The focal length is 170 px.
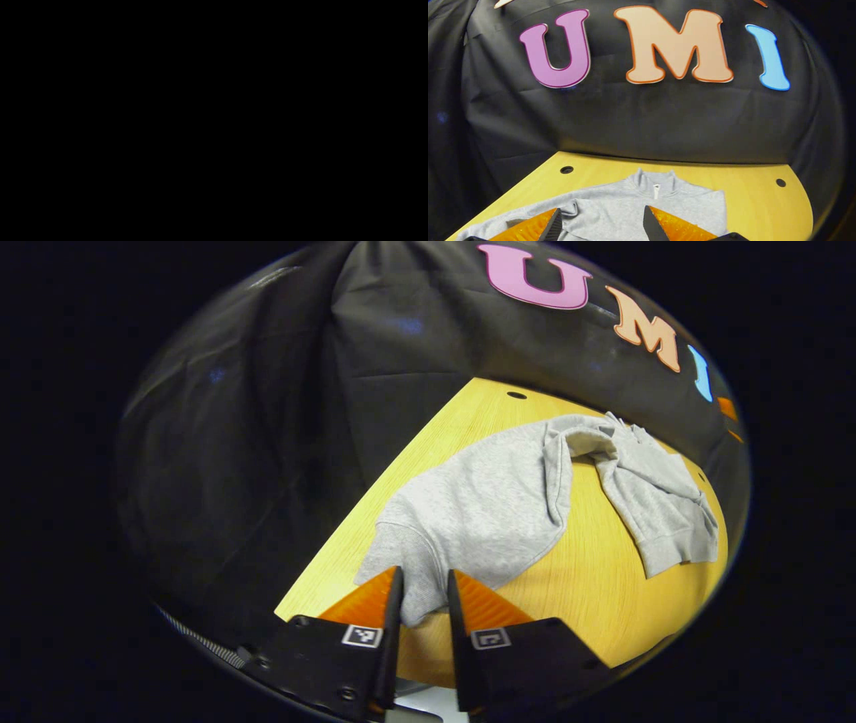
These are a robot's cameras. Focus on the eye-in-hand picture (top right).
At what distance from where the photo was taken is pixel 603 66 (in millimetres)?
516

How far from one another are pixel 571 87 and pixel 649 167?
17.86 inches

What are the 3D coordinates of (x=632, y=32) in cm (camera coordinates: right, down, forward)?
(-1.2, -32.5, 46.8)

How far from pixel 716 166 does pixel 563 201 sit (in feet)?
1.966

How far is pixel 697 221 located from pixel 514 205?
55.7 cm

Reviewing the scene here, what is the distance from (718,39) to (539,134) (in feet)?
2.794

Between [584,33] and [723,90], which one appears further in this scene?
[723,90]

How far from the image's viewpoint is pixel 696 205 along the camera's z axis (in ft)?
1.298

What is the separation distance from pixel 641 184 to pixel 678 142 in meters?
0.221

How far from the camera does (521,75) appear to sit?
0.502 metres

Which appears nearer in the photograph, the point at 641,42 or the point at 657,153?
the point at 641,42

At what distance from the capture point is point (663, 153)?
0.615 meters

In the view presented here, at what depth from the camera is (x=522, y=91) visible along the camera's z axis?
52.9 centimetres

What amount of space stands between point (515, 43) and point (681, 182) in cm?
85.6

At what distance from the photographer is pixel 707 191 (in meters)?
0.445

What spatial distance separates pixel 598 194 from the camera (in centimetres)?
43.8

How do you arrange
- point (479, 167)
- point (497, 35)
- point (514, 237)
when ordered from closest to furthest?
point (514, 237) < point (497, 35) < point (479, 167)

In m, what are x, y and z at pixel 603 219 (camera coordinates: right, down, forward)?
(-0.088, 0.290, 0.346)

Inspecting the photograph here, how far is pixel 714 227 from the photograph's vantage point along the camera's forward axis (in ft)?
1.000

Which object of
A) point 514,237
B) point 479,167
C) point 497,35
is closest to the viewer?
point 514,237

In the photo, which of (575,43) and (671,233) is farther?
(575,43)

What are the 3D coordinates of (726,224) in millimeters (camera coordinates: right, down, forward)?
(247, 283, 307)

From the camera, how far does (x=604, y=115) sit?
586 millimetres
